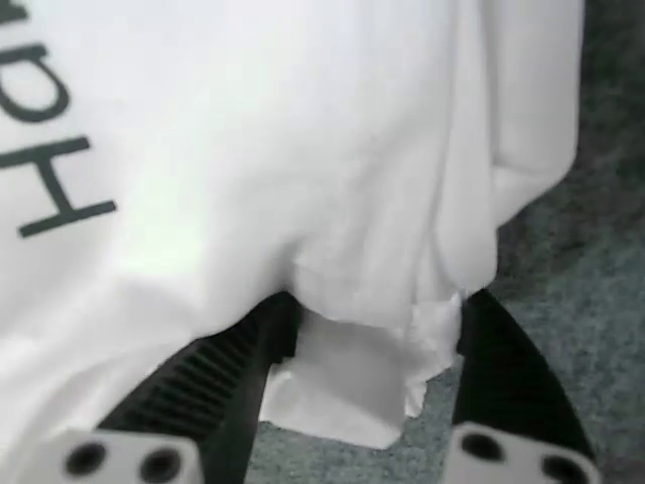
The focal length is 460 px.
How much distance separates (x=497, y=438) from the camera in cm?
7.6

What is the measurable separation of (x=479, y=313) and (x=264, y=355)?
50mm

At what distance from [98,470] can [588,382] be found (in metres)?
0.13

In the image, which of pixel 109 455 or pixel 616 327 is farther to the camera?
pixel 616 327

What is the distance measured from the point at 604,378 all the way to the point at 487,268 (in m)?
0.06

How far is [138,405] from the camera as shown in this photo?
0.280ft

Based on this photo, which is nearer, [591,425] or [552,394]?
[552,394]

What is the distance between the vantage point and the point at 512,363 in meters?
0.09

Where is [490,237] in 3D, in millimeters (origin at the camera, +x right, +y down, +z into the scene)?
(36, 0, 97)

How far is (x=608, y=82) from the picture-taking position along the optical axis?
84mm

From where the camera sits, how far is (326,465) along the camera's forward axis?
0.16 m

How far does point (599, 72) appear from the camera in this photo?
8.3 cm

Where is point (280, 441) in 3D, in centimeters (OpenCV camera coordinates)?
(-1.2, 6.8, 15.1)

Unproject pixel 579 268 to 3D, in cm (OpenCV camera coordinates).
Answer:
(6.2, 0.8, 10.8)

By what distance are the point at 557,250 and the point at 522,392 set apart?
0.120 ft

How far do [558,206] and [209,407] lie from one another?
0.08 metres

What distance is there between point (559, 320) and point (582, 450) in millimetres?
48

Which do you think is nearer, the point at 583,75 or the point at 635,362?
the point at 583,75

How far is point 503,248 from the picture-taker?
0.10 m

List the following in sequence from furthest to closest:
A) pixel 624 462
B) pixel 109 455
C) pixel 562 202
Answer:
pixel 624 462 > pixel 562 202 > pixel 109 455

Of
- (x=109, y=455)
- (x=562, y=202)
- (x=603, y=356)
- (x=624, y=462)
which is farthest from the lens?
(x=624, y=462)

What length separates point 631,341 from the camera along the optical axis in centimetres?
12.1

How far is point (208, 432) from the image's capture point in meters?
0.08
